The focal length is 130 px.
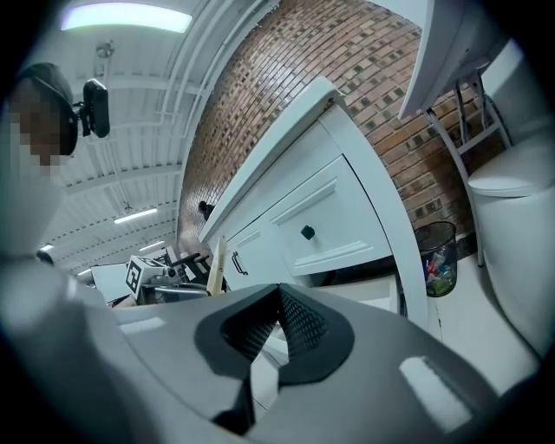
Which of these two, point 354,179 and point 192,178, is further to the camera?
point 192,178

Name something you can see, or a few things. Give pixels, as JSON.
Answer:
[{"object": "tube", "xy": [215, 265]}, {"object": "bin", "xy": [437, 252]}]

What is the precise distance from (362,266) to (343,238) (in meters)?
0.570

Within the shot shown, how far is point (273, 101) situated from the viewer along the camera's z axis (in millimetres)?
729

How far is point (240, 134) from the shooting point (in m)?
1.009

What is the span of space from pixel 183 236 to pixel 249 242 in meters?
4.928

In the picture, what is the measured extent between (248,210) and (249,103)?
1025mm

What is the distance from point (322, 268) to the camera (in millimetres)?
315

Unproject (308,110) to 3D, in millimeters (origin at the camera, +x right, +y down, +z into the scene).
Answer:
(55, -205, 198)

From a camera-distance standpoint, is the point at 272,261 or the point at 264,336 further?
the point at 272,261

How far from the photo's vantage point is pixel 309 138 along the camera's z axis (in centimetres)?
24.6

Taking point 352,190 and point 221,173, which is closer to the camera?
point 352,190

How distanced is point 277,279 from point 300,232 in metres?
0.232

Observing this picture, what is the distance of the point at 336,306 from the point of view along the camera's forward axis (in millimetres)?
67

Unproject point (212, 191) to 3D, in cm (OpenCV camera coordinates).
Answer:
(-86.6, -38.9, 159.4)

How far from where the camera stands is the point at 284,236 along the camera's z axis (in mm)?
372

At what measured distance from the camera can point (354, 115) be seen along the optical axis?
497 millimetres

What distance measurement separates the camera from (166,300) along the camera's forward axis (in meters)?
0.162
